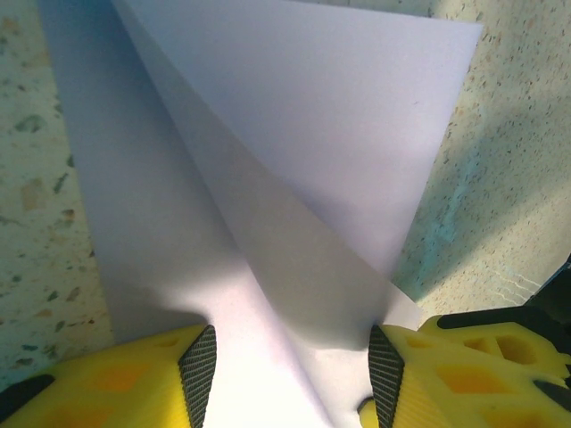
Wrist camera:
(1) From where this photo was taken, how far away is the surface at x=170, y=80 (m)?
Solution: 0.061 m
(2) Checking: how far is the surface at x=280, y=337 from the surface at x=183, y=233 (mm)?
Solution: 58 mm
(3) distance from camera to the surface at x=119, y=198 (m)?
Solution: 0.063 m
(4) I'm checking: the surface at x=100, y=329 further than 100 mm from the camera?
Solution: Nope
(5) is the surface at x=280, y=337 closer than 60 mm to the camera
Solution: Nope
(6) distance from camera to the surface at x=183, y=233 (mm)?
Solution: 75 mm
